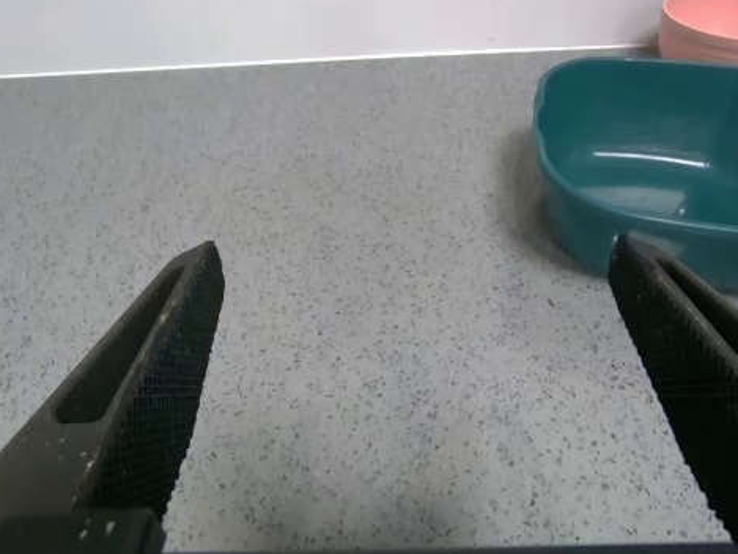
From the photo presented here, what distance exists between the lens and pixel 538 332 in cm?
31.4

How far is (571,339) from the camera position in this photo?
0.310m

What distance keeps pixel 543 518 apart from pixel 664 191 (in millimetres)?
295

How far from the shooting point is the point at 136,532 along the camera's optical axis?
5.8 centimetres

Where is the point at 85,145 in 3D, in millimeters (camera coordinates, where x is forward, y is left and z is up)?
(482, 269, 125)

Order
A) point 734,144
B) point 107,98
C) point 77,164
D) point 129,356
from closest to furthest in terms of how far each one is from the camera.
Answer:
point 129,356 → point 734,144 → point 77,164 → point 107,98

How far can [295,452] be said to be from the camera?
0.265 meters

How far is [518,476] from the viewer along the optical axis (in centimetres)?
25.2

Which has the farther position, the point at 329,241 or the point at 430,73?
the point at 430,73

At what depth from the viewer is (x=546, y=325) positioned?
31.7 centimetres

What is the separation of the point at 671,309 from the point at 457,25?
1.862 ft

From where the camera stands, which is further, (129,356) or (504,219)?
(504,219)

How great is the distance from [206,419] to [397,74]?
17.07 inches

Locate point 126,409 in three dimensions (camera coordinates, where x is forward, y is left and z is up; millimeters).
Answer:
(75, 36, -20)

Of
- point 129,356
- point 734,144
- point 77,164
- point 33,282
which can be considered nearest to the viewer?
point 129,356

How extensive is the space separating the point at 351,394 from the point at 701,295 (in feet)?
0.708

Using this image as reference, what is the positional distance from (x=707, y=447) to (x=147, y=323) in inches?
3.95

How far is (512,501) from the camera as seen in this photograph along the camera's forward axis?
9.60 inches

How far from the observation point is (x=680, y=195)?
1.321ft

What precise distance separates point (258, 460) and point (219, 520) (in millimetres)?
33

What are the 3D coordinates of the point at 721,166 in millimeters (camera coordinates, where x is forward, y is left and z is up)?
(410, -289, 91)

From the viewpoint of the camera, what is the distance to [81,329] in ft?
1.074
